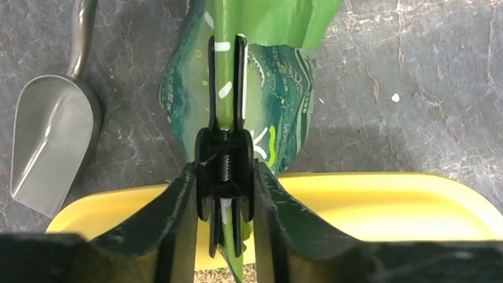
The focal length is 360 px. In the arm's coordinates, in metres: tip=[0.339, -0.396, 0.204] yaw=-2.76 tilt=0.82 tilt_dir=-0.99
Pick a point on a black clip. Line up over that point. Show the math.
Black clip: at (224, 160)
Where the gripper would land: (227, 168)
Offset right in the picture ≈ 0.001 m
Offset up in the picture ≈ 0.005 m
Picture right, in the arm's axes = (cos(yaw), sin(yaw)) = (cos(-2.76), sin(-2.76)) = (-0.928, -0.372)
Picture up, in the arm's axes = (-sin(yaw), cos(yaw)) = (0.372, -0.928)
Move = offset right · picture right + offset up · picture up = 0.001 · (-0.928, -0.372) + 0.005 · (0.372, -0.928) = (0.001, -0.005) m
New position = tip + move = (0.339, -0.396) + (0.001, -0.005) = (0.340, -0.401) m
Distance to move = √(0.001² + (-0.005)²) = 0.005 m
Lined up before moving (within 0.02 m)? 0.005 < 0.02, so yes
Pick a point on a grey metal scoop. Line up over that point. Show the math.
Grey metal scoop: at (59, 107)
Where the gripper would land: (227, 168)
Offset right in the picture ≈ -0.214 m
Offset up in the picture ≈ 0.018 m
Picture right, in the arm's axes = (cos(yaw), sin(yaw)) = (cos(-2.76), sin(-2.76)) = (-0.928, -0.372)
Picture up, in the arm's axes = (-sin(yaw), cos(yaw)) = (0.372, -0.928)
Move = offset right · picture right + offset up · picture up = -0.214 · (-0.928, -0.372) + 0.018 · (0.372, -0.928) = (0.205, 0.063) m
New position = tip + move = (0.339, -0.396) + (0.205, 0.063) = (0.544, -0.333) m
Distance to move = √(0.205² + 0.063²) = 0.214 m
Lined up before moving (within 0.02 m)? 0.214 ≥ 0.02, so no
